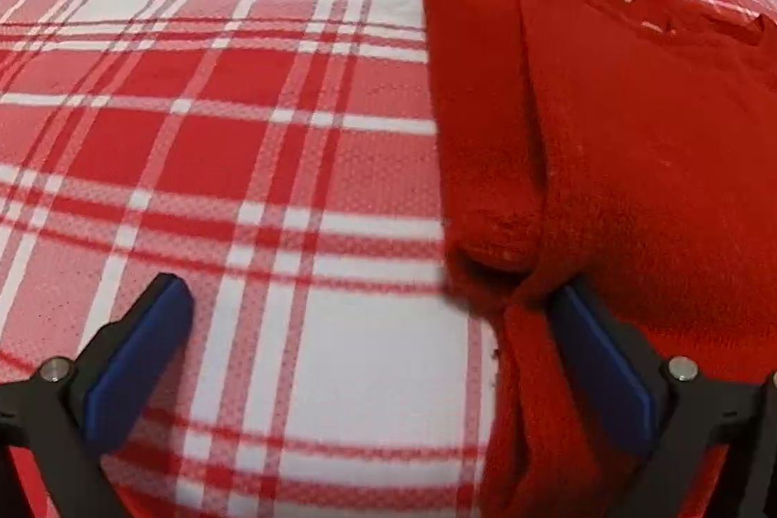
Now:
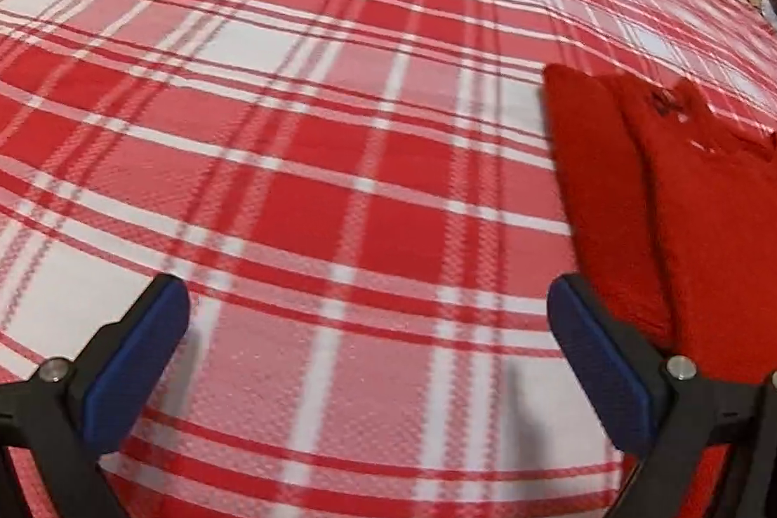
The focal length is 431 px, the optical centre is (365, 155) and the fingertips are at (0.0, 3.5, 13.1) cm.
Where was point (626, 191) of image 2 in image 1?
[508, 68]
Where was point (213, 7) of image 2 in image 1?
out of view
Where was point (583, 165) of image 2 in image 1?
[453, 50]
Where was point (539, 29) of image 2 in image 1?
out of view
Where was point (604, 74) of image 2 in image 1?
out of view
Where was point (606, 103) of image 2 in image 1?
out of view
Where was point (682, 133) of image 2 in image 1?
[623, 11]
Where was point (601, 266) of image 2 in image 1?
[467, 168]
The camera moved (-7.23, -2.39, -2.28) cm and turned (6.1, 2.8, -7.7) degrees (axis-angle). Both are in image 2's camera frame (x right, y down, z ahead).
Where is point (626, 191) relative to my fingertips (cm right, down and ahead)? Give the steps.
In image 1: (508, 68)
Lens distortion: too large to triangulate
Depth ≈ 16.6 cm
Right of the camera ≈ 11.6 cm
Down from the camera ≈ 1.6 cm
Offset = (right, down, depth) - fingertips = (11.6, 1.6, 16.6) - (0.0, 3.5, 13.1) = (11.6, -1.9, 3.5) cm
Between the fingers? no
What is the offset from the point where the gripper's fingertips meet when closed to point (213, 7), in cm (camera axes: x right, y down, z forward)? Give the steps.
In image 1: out of view, so can't triangulate
Depth ≈ 24.0 cm
Right of the camera ≈ -9.3 cm
Down from the camera ≈ -9.0 cm
Offset = (right, down, depth) - fingertips = (-9.3, -9.0, 24.0) - (0.0, 3.5, 13.1) = (-9.3, -12.5, 10.9) cm
Between the fingers? no
